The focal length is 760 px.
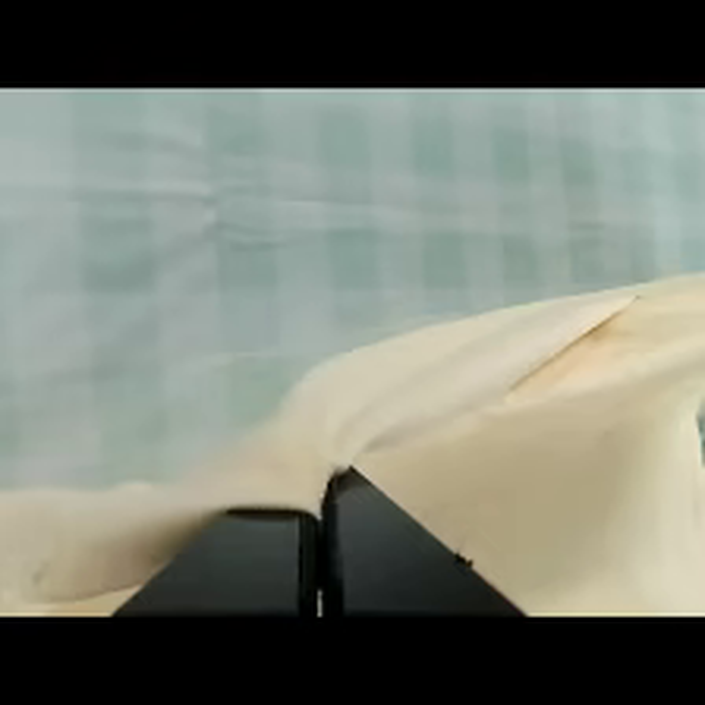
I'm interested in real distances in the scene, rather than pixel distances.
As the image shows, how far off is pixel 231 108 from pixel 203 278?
0.108 metres

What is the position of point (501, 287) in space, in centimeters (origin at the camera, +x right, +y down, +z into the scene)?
(13.1, -5.8, 56.9)

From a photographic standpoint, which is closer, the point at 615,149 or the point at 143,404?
the point at 143,404

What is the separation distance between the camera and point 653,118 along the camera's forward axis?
0.696 meters

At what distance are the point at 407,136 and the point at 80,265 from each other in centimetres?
25.3

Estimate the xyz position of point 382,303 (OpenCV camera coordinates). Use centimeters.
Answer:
(3.6, -4.1, 50.5)

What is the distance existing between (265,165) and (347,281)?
9.0 centimetres

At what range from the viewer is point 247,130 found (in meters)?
0.461

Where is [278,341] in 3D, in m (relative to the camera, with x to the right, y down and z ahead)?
(-0.030, -0.014, 0.459)

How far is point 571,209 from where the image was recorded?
2.038 ft

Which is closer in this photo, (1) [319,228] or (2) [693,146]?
(1) [319,228]

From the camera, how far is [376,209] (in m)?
0.509

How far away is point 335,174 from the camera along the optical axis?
1.620 feet

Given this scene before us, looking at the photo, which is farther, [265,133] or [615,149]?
[615,149]

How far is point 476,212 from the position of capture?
0.561 metres

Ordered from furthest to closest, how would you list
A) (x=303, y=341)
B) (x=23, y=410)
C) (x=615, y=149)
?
(x=615, y=149) → (x=303, y=341) → (x=23, y=410)

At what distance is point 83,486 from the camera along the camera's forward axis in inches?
15.33

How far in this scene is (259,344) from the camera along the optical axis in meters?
0.452

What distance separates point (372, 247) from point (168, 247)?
0.144 metres

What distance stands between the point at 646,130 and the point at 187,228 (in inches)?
18.55

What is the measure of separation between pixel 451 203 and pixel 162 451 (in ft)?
0.917

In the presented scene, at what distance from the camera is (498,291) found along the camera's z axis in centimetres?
56.7

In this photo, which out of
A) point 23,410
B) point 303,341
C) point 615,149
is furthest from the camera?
point 615,149
